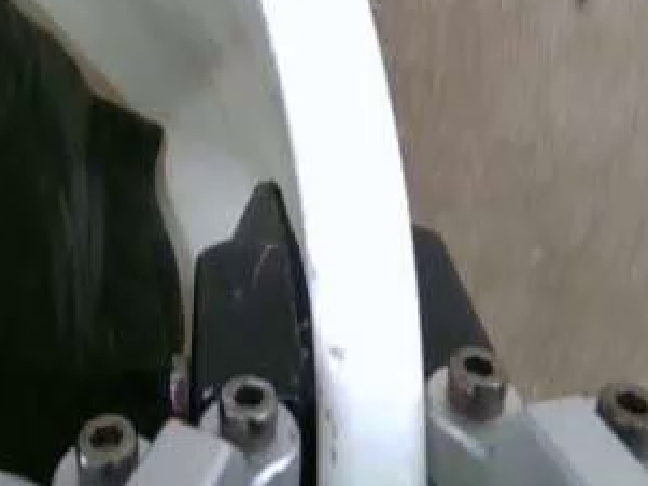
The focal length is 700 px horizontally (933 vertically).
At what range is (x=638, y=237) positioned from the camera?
17.92 inches

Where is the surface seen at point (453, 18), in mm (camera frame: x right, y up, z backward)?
(83, 112, -475)

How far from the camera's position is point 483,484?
0.09 metres

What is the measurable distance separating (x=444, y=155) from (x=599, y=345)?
126mm

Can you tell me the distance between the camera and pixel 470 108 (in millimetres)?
470

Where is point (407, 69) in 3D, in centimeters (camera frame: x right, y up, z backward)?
(5.4, 8.7, -47.6)

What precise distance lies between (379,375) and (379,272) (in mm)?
11

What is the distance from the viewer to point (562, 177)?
1.514 feet

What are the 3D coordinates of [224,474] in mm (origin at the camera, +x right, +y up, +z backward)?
(-11, -19, -78)

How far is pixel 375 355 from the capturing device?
98 mm

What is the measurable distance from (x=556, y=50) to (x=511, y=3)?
36 mm

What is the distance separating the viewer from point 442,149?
1.542ft

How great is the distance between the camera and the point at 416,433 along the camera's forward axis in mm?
99

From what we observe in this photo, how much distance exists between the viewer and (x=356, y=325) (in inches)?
3.88

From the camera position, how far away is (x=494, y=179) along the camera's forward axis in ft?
1.53
